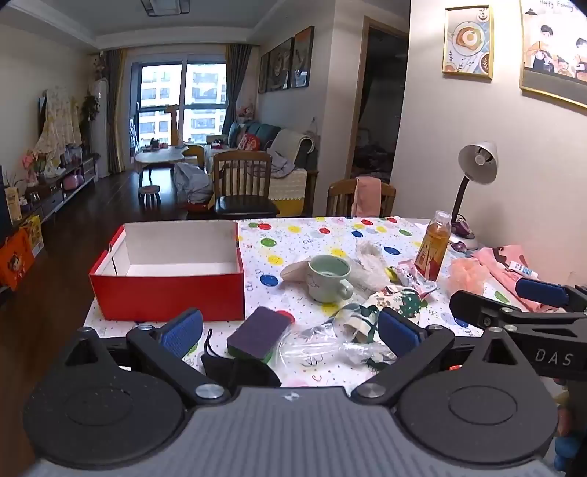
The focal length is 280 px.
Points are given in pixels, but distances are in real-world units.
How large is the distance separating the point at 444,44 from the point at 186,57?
461.0cm

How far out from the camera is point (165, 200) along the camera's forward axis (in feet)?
9.925

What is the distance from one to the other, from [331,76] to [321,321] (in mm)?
2229

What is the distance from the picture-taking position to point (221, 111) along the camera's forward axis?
4645mm

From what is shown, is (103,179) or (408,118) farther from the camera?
(103,179)

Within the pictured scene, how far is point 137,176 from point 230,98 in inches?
84.66

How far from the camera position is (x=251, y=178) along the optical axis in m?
2.059

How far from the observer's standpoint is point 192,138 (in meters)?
4.736

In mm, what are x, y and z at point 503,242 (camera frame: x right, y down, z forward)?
(841, -4, 853)

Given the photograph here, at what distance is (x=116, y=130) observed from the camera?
377.3 centimetres

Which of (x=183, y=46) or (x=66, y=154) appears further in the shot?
(x=183, y=46)

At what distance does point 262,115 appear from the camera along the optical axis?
405.7 centimetres

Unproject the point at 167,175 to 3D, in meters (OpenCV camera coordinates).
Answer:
(-1.923, -1.056, 3.871)

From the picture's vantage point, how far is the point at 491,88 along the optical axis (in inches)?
30.21

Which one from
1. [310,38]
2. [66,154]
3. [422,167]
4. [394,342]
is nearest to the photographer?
[394,342]

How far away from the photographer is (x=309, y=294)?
571mm

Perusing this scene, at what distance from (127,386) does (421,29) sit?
5.547 ft

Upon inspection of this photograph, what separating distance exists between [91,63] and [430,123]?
5082 mm

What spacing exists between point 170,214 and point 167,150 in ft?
4.800

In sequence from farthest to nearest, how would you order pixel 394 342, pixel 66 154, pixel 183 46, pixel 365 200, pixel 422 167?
pixel 183 46
pixel 66 154
pixel 365 200
pixel 422 167
pixel 394 342

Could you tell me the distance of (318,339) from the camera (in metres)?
0.453

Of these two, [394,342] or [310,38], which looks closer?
[394,342]

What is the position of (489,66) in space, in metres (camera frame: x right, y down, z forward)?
(0.809, -0.727, 0.723)
